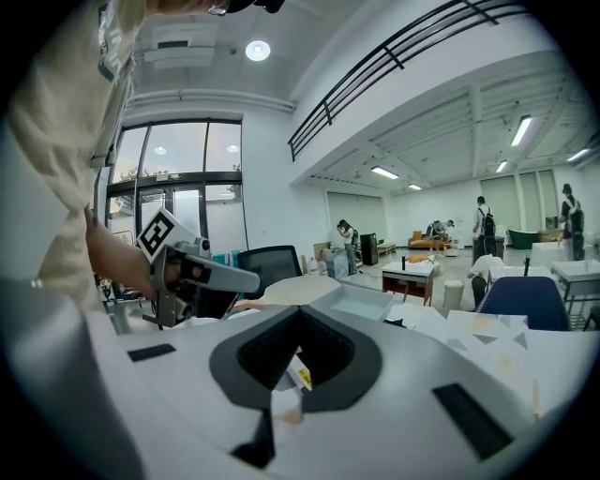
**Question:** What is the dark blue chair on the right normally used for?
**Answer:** Sitting on

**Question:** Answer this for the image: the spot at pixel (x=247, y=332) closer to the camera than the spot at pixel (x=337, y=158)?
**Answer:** Yep.

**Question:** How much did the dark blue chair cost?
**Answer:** I can't tell the chair's price from the photo.

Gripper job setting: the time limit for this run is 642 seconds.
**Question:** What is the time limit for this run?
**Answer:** 642 seconds

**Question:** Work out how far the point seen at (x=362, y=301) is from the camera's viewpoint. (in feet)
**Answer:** 1.0 feet.

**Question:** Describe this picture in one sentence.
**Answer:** A fisheye view of a large white indoor workspace with tables, chairs and several people in the background, and a person on the left holding a device with a black-and-white square marker.

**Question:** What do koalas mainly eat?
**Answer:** Eucalyptus leaves

